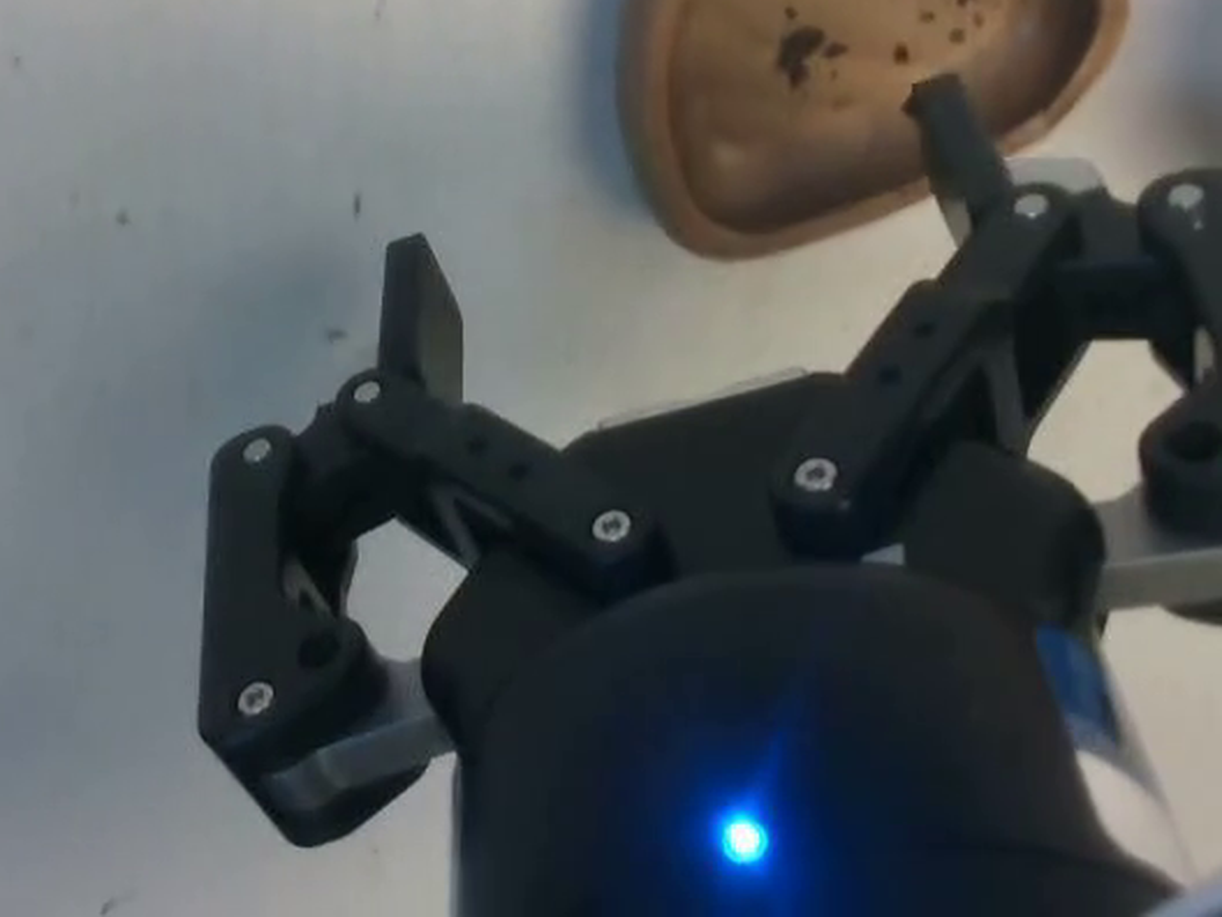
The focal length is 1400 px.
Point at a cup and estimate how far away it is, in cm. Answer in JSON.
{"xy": [852, 49], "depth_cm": 27.7}
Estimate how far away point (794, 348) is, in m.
0.327
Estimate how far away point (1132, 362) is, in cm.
33.4
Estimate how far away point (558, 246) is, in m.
0.308
